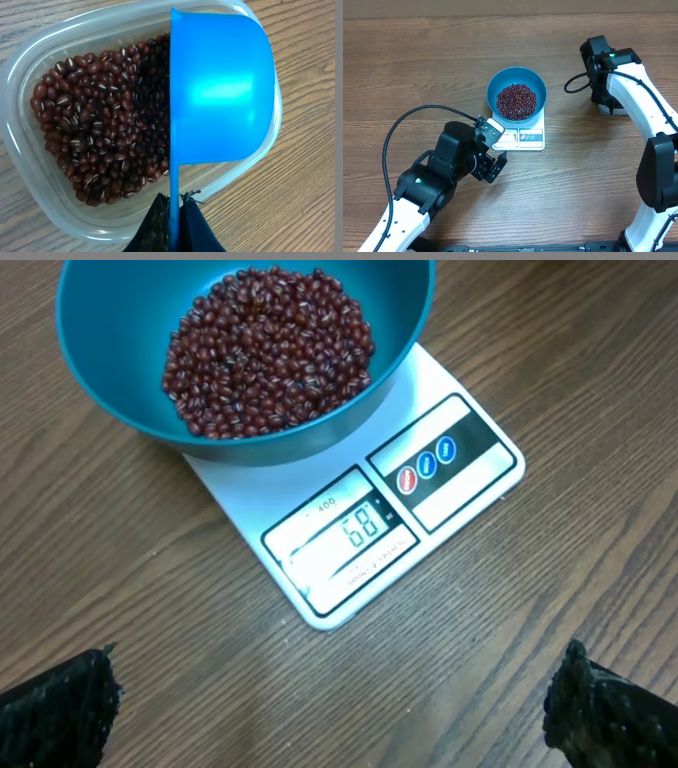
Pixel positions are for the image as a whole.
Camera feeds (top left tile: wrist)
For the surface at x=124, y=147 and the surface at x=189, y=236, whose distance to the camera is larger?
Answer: The surface at x=124, y=147 is further.
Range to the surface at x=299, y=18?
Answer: The surface at x=299, y=18 sits about 26.0cm away.
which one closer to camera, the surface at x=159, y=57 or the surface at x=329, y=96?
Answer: Should be the surface at x=159, y=57.
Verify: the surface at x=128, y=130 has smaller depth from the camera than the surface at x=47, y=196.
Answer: no
